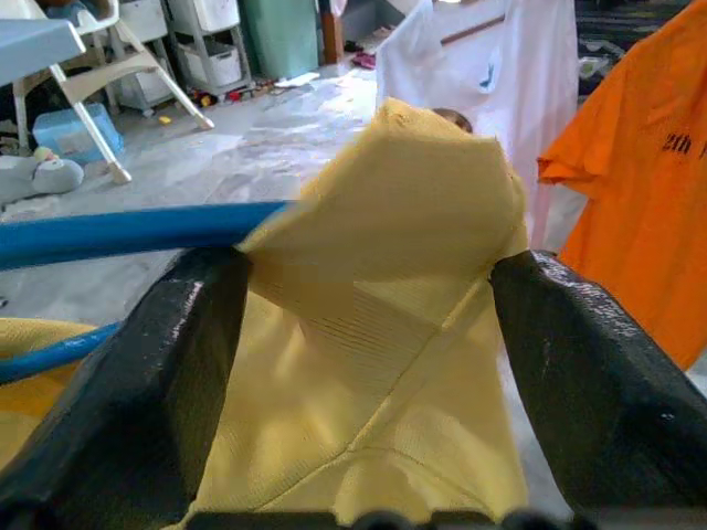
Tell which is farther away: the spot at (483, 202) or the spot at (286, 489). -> The spot at (286, 489)
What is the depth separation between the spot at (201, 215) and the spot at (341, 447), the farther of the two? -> 42 millimetres
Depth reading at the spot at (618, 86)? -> 502 millimetres
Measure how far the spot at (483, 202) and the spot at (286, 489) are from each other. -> 88 millimetres
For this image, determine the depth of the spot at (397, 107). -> 81 millimetres
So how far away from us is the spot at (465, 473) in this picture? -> 123 millimetres
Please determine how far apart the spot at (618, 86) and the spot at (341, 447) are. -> 548 millimetres
